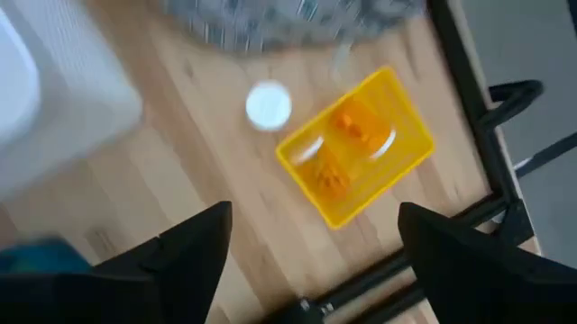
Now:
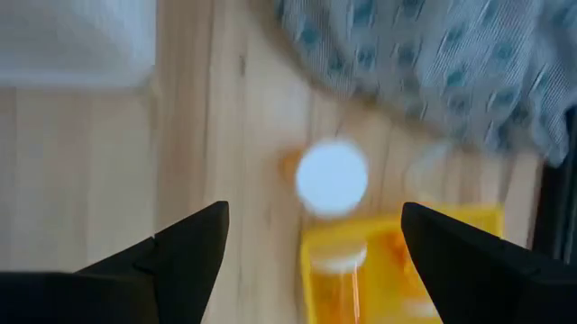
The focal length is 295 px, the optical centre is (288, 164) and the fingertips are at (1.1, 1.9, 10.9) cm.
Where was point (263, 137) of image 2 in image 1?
[228, 105]
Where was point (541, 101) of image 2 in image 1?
out of view
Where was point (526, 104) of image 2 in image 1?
out of view
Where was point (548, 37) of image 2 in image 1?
out of view
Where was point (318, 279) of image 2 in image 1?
[299, 168]
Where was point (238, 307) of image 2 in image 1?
[272, 215]
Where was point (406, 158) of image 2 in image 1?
[327, 66]
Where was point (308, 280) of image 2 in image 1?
[294, 172]
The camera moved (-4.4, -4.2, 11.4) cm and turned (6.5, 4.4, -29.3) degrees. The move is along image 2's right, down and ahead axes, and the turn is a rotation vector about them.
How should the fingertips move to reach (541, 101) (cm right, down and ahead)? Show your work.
In image 1: out of view, so can't triangulate
Depth by eye ~ 21.4 cm
Right of the camera ~ 18.6 cm
Down from the camera ~ -4.6 cm
Offset = (right, down, depth) - fingertips = (18.6, -4.6, 21.4) - (1.1, 1.9, 10.9) = (17.5, -6.5, 10.5) cm
Between the fingers? no
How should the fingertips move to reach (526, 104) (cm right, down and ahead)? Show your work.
In image 1: out of view, so can't triangulate
Depth by eye ~ 20.7 cm
Right of the camera ~ 16.9 cm
Down from the camera ~ -4.2 cm
Offset = (right, down, depth) - fingertips = (16.9, -4.2, 20.7) - (1.1, 1.9, 10.9) = (15.8, -6.1, 9.8) cm
Between the fingers? no
